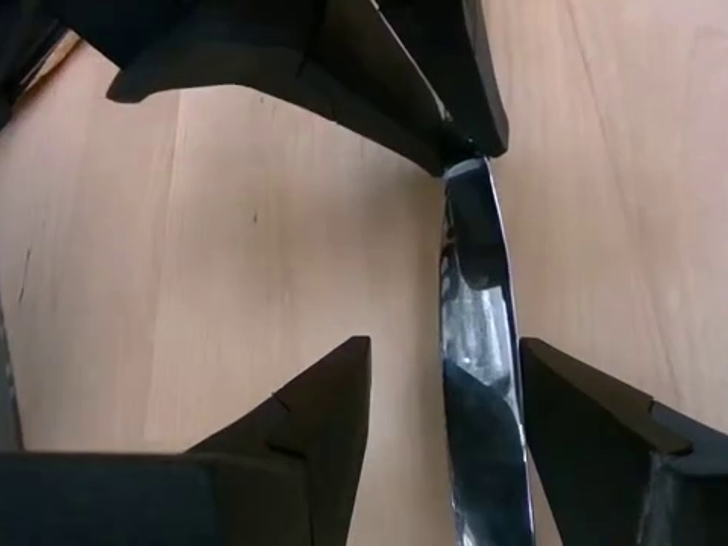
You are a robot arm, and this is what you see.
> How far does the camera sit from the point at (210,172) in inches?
Approximately 6.8in
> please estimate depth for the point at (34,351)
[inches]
Approximately 6.9in
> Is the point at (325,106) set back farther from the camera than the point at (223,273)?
No
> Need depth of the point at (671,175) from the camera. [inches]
Approximately 4.6in
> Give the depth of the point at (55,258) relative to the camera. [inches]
Approximately 7.4in
